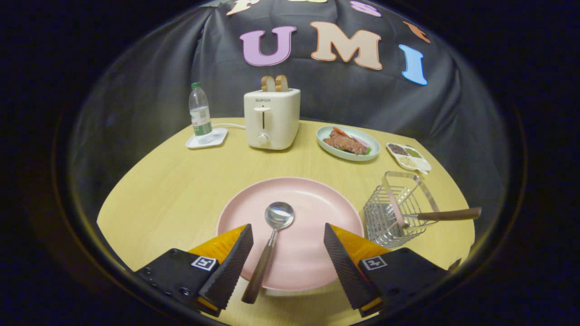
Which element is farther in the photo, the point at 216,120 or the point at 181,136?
the point at 216,120

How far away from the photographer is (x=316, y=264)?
0.162 metres

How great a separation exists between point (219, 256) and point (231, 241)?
0.086 ft

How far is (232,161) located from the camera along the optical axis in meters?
0.355

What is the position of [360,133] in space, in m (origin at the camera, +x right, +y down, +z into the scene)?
(0.246, -0.145, 0.483)

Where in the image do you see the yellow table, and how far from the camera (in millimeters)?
(172,190), 256 millimeters

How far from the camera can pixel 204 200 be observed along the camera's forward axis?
0.809 ft

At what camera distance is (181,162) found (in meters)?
0.338

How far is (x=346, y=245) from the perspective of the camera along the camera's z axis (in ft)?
0.316

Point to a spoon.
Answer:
(271, 235)

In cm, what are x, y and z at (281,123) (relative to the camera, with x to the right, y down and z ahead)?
(-2.8, -12.5, 34.4)

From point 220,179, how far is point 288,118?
0.753 ft

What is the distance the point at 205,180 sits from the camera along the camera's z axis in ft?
0.957

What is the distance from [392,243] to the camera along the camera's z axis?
0.509 feet

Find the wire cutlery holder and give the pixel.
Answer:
(389, 217)

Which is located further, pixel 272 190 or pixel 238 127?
pixel 238 127

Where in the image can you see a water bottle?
(199,110)

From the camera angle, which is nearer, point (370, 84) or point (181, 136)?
point (181, 136)

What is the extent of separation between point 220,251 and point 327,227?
0.104 meters

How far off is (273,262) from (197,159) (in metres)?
0.357

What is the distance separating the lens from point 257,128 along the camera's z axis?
1.173ft

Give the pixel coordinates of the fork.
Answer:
(446, 214)

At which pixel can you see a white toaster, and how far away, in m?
(271, 120), 0.338 m
